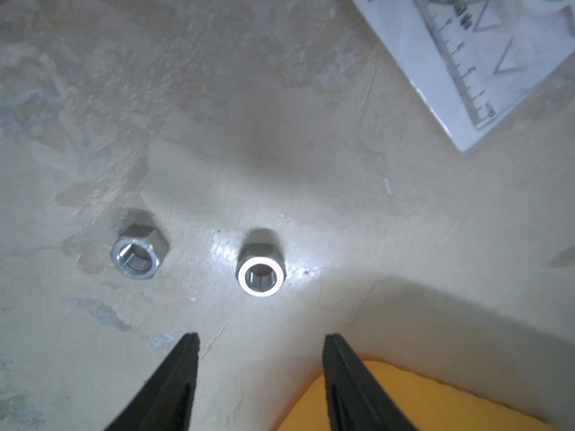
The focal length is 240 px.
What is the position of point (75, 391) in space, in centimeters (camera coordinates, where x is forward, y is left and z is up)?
(16.1, 15.2, -11.8)

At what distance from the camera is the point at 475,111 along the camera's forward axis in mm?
110

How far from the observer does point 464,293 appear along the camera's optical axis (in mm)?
153

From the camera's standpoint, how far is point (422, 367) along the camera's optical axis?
0.176 meters

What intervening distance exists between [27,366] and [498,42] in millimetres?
306

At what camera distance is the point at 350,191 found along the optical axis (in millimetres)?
122

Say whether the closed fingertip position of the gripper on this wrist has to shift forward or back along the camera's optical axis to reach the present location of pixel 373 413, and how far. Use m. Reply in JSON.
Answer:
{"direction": "back", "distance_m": 0.028}

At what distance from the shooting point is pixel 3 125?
95 mm

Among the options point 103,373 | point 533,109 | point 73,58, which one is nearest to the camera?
point 73,58

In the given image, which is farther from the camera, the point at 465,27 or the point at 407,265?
the point at 407,265

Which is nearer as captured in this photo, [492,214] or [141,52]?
[141,52]

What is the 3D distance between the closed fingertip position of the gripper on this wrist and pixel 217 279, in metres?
0.052

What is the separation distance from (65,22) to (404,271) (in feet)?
0.623

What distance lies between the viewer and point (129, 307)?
0.137m

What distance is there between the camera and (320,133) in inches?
4.31

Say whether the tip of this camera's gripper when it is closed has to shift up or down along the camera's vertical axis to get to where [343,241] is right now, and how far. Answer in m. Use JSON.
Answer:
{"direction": "up", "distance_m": 0.035}

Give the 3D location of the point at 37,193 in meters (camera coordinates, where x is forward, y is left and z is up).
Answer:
(0.107, 0.124, 0.010)

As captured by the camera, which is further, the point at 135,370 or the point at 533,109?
the point at 135,370

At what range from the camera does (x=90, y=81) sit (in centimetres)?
9.2

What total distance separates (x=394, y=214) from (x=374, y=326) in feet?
0.232

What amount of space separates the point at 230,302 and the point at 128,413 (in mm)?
86

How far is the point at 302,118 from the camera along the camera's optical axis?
10.6 centimetres

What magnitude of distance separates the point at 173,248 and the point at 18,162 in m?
0.080

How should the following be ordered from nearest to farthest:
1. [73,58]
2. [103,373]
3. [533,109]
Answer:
[73,58] < [533,109] < [103,373]

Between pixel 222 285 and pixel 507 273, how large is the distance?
0.162 m

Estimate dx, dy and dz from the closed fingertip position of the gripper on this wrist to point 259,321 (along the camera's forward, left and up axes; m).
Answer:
(0.053, 0.009, -0.013)

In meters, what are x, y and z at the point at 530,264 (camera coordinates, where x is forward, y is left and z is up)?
(0.148, -0.133, -0.025)
